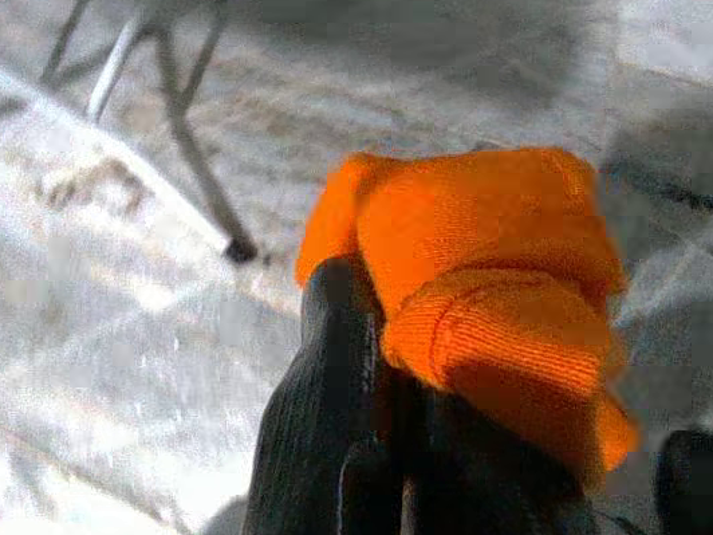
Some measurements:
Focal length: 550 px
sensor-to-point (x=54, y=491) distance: 697 mm
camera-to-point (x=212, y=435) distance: 681 mm
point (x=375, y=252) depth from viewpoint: 81 mm
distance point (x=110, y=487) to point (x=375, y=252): 740 mm
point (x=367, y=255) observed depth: 83 mm
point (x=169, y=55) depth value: 764 mm
